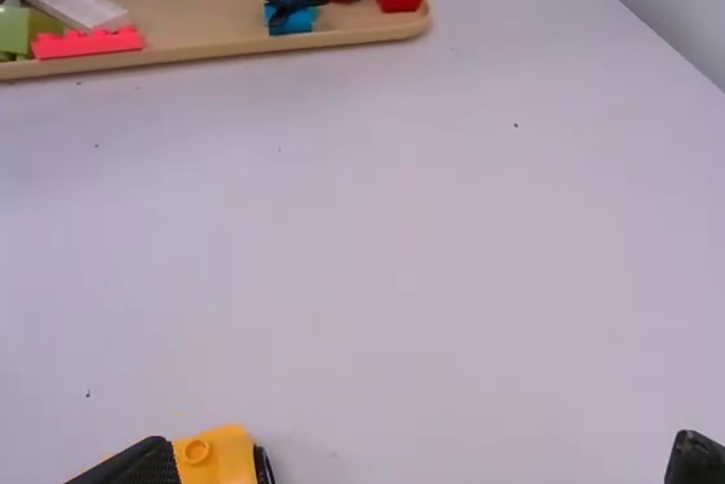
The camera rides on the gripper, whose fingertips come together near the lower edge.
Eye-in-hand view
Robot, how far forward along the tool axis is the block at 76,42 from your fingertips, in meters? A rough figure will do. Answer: 0.30 meters.
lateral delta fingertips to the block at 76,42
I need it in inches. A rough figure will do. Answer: Left by 9 inches.
